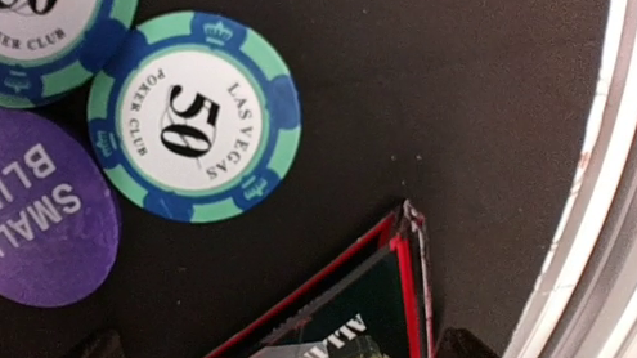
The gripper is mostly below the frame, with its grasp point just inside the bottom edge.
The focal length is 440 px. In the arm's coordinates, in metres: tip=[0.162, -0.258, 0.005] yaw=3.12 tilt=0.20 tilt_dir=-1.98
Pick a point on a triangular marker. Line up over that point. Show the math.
Triangular marker: pixel (339, 353)
Spot straight below the gripper: (280, 356)
Gap right in the picture ≈ 0.014 m
Gap up in the picture ≈ 0.003 m
Picture right, in the arm's axes = (cos(yaw), sin(yaw)) = (cos(3.12), sin(3.12)) = (-1.000, 0.022)
Picture up, in the arm's axes = (-sin(yaw), cos(yaw)) = (-0.022, -1.000)
Move = gap right × picture right + gap up × picture up = 0.014 × (-1.000, 0.022) + 0.003 × (-0.022, -1.000) = (-0.014, -0.003) m
Goal = tip + move = (0.162, -0.258) + (-0.014, -0.003) = (0.148, -0.261) m
Distance to move = √((-0.014)² + (-0.003)²) = 0.014 m
Lined up to begin with (within 0.02 m)? 0.014 < 0.02, so yes
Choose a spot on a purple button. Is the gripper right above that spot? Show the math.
Purple button: pixel (27, 214)
Spot straight below the gripper: (280, 356)
Gap right in the picture ≈ -0.052 m
Gap up in the picture ≈ 0.038 m
Picture right, in the arm's axes = (cos(yaw), sin(yaw)) = (cos(3.12), sin(3.12)) = (-1.000, 0.022)
Picture up, in the arm's axes = (-sin(yaw), cos(yaw)) = (-0.022, -1.000)
Move = gap right × picture right + gap up × picture up = -0.052 × (-1.000, 0.022) + 0.038 × (-0.022, -1.000) = (0.051, -0.039) m
Goal = tip + move = (0.162, -0.258) + (0.051, -0.039) = (0.213, -0.297) m
Distance to move = √(0.051² + (-0.039)²) = 0.064 m
Lined up (within 0.02 m)? 0.064 ≥ 0.02, so no
